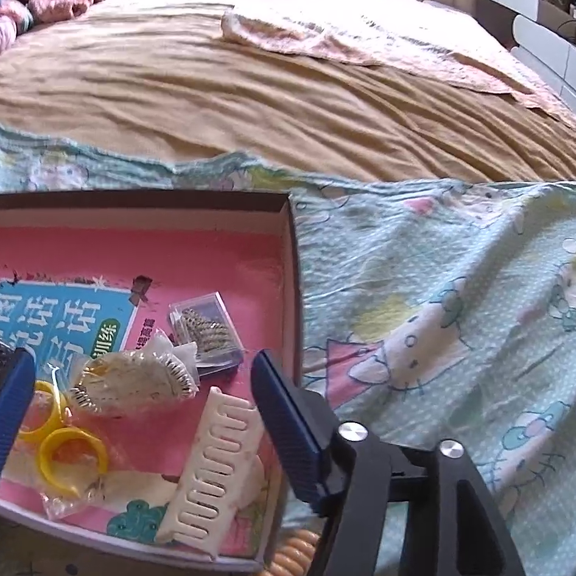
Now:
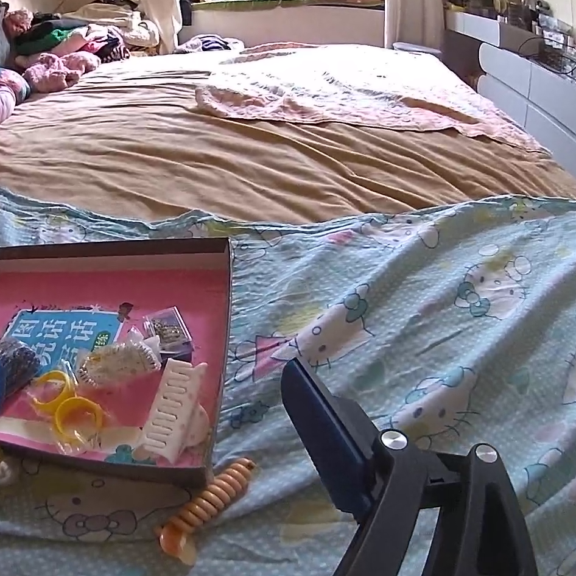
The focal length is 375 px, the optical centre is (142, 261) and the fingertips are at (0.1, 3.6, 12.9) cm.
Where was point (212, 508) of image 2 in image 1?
out of view
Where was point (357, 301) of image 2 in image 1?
[454, 299]
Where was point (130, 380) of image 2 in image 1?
[151, 408]
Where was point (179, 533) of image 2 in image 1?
out of view
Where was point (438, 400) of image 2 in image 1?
[538, 446]
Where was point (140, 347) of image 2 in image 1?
[169, 362]
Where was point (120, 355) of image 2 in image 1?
[136, 371]
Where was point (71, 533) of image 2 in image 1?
out of view
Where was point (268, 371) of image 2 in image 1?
[348, 399]
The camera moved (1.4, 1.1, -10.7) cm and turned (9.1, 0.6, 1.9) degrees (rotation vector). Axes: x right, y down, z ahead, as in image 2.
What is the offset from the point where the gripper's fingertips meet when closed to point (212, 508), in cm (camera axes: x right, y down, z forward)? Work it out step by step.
In image 1: out of view, so can't triangulate
Depth by eye ≈ 18.6 cm
Right of the camera ≈ 4.2 cm
Down from the camera ≈ 14.8 cm
From the fingertips = (right, down, depth) − fingertips = (4.2, 14.8, 18.6) − (0.1, 3.6, 12.9) = (4.1, 11.2, 5.7) cm
Between the fingers? no
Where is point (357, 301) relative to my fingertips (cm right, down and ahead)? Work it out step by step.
In image 1: (454, 299)
Lens distortion: too large to triangulate
Depth by eye ≈ 27.5 cm
Right of the camera ≈ 18.0 cm
Down from the camera ≈ 3.3 cm
From the fingertips = (right, down, depth) − fingertips = (18.0, 3.3, 27.5) − (0.1, 3.6, 12.9) = (17.9, -0.3, 14.6) cm
Between the fingers? no
